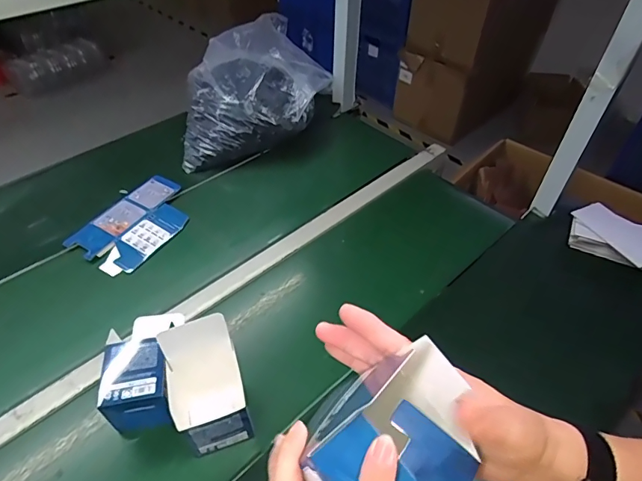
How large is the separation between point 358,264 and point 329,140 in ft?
1.355

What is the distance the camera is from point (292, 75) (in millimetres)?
984

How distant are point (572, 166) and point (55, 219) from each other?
41.21 inches

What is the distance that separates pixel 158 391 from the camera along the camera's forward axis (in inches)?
21.62

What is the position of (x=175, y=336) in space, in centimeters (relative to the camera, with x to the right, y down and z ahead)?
(-17.6, 11.6, 52.2)

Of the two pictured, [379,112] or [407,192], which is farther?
[379,112]

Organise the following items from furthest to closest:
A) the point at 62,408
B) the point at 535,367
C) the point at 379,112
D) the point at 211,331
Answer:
1. the point at 379,112
2. the point at 535,367
3. the point at 62,408
4. the point at 211,331

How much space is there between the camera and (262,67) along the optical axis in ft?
3.154

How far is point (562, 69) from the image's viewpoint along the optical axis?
212.5 cm

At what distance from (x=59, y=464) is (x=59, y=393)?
99mm

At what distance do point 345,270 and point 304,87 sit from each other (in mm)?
414

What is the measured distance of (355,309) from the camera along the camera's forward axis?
28.6cm

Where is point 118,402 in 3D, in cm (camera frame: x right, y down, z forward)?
(-25.4, 20.3, 54.2)

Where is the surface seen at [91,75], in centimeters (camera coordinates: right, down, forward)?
(-125.8, -90.4, 236.7)

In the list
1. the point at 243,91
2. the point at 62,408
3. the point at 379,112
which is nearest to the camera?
the point at 62,408

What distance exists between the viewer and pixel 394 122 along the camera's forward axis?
218.5 cm

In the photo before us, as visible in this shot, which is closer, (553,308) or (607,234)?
(607,234)

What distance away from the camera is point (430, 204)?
2.921 ft

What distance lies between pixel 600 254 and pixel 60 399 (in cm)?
94.6

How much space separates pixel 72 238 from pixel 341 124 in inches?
26.54

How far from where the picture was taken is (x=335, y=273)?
2.872 ft

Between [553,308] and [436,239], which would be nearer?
[436,239]

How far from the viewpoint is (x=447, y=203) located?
90.4 centimetres
